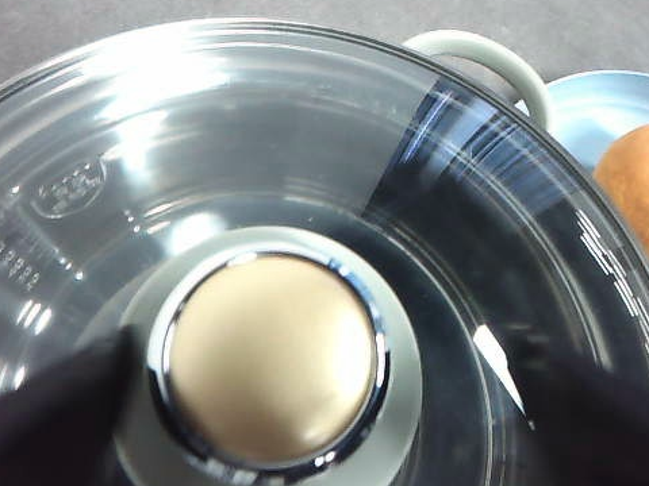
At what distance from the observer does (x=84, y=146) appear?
20.0 cm

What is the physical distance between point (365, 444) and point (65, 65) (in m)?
0.15

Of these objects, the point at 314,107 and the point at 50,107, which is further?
the point at 314,107

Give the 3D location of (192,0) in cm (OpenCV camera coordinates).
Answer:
(-8.2, -15.1, 37.5)

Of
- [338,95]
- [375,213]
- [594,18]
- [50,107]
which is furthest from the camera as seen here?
[594,18]

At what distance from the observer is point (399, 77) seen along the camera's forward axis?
21.3cm

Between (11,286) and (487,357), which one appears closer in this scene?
(11,286)

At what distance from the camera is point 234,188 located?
0.23 meters

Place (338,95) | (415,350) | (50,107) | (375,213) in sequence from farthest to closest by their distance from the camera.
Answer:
1. (375,213)
2. (338,95)
3. (50,107)
4. (415,350)

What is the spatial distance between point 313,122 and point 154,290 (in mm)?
107

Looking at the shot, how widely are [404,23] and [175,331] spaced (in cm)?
32.2

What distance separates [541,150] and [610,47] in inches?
9.64

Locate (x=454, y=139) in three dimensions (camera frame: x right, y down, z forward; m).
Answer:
(0.046, -0.037, 0.216)

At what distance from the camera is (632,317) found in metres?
0.19

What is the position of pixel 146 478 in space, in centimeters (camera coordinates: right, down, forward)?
(-3.7, 4.9, 13.1)

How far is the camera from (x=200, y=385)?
11.5 cm

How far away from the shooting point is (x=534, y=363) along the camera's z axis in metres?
0.12

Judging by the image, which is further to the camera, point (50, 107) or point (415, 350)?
point (50, 107)

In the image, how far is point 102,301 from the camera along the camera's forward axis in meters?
0.22

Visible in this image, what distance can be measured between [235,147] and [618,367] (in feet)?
0.48

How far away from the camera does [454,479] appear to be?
234mm

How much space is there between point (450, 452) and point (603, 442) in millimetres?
150

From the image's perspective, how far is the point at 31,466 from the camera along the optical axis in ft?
0.31
